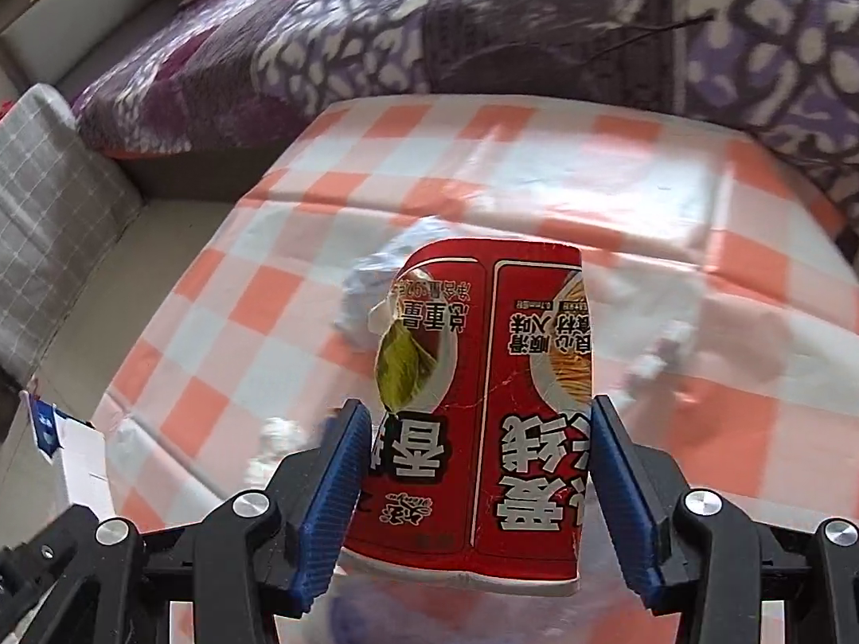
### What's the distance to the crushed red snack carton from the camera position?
9.8cm

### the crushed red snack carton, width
4.6cm

